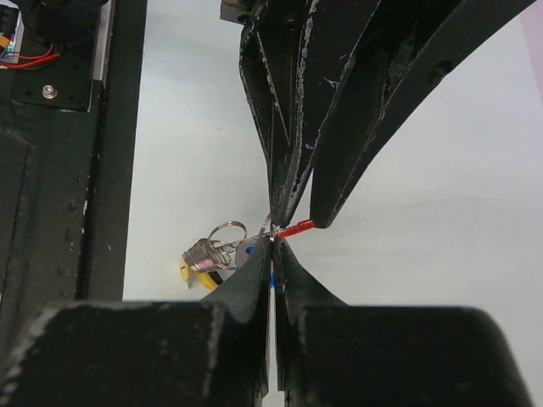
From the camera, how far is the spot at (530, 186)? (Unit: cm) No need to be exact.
55 centimeters.

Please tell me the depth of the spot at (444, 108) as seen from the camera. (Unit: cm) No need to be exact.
54 centimeters.

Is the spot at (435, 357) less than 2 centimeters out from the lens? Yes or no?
No.

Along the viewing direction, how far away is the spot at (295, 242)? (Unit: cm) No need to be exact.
41 centimeters.

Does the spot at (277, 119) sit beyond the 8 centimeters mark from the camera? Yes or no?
Yes.

